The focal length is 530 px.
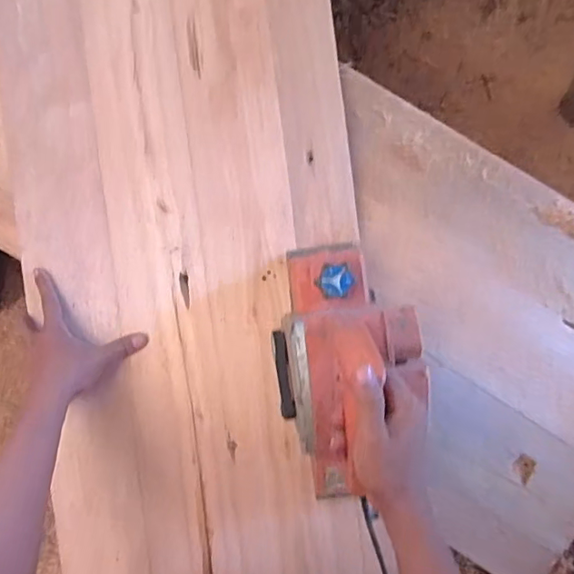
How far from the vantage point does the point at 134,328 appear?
608 millimetres

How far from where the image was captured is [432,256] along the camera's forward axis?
2.212 ft

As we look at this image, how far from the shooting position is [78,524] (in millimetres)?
567

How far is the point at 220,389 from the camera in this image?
0.607m

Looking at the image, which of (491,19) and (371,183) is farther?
(491,19)

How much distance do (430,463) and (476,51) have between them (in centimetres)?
104.2

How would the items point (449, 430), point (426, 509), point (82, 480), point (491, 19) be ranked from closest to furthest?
point (426, 509) < point (82, 480) < point (449, 430) < point (491, 19)

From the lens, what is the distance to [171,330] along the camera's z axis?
0.611m

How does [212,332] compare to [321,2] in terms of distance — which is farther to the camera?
[321,2]

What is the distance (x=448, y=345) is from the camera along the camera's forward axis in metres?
0.665

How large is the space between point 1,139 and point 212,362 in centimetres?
39.0

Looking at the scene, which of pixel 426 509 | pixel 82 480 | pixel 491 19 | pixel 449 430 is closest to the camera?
pixel 426 509

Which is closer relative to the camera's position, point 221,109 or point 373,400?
point 373,400

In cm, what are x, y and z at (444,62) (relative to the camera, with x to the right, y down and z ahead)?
(33.3, -49.2, 138.2)

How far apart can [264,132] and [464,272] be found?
285 mm

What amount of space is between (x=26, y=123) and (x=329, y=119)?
0.359 meters

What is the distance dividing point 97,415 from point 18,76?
42.3 centimetres

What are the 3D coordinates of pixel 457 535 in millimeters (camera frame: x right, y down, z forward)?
(192, 294, 624)

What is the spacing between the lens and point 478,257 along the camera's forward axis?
678mm

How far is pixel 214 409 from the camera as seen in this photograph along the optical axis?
60.3 cm

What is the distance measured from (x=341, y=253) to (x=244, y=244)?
116mm

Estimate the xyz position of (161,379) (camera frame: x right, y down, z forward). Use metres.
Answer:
(-0.152, 0.111, 0.600)

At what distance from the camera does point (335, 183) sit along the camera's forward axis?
0.648 meters
